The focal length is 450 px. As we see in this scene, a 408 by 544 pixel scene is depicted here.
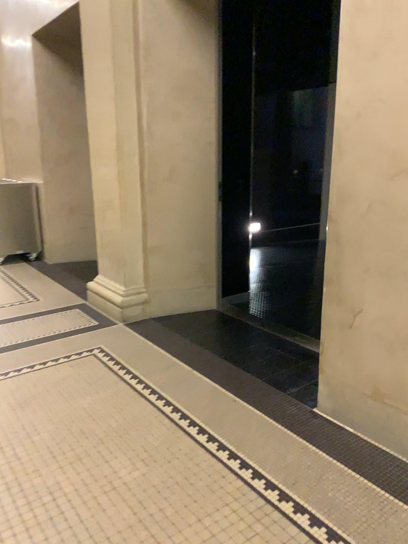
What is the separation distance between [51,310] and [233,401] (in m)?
2.13

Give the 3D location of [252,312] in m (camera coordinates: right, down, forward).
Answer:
(0.42, 0.39, 3.79)

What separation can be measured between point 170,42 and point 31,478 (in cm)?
303

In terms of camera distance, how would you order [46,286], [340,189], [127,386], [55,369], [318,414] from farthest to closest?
[46,286] > [55,369] > [127,386] > [318,414] > [340,189]

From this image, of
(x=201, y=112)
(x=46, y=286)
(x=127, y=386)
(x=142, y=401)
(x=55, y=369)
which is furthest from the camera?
(x=46, y=286)

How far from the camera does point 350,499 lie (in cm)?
178

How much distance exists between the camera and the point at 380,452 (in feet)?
6.77

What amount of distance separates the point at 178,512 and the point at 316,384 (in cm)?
114

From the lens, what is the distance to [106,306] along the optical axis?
3.97 meters

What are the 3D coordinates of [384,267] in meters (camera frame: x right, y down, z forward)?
(0.79, 0.01, 1.96)

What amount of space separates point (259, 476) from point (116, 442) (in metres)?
0.70

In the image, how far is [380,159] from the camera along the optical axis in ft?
6.24

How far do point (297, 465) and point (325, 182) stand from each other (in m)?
1.30

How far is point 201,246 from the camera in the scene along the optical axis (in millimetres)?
3889

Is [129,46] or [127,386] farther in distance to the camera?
[129,46]

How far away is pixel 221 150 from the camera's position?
3.77m

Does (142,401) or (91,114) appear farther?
(91,114)

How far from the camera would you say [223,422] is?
7.58ft

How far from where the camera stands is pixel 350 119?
6.53 ft

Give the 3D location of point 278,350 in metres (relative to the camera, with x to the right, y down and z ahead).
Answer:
(0.53, 0.59, 3.16)

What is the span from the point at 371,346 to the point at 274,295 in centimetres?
161

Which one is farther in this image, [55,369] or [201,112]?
[201,112]

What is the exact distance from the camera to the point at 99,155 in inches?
146
